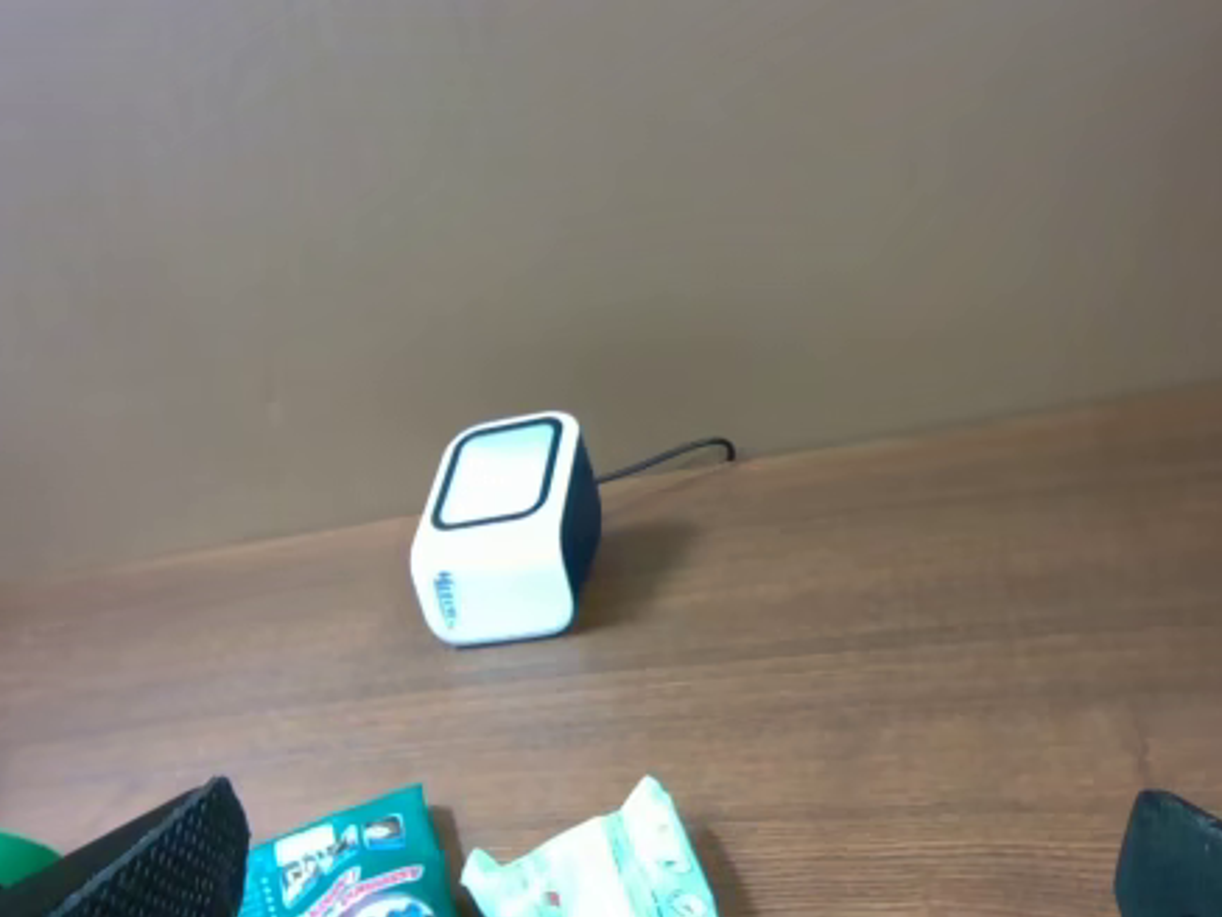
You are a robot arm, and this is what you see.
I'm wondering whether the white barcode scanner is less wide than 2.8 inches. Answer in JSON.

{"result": false}

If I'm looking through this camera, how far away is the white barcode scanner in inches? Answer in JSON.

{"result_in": 19.4}

